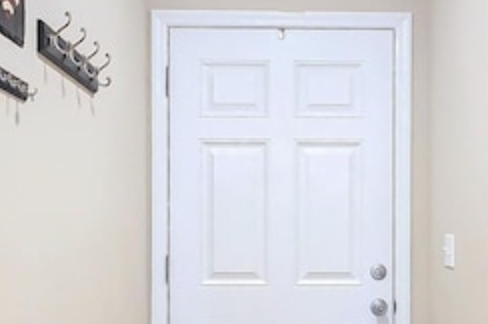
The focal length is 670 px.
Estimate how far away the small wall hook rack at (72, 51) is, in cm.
156.6
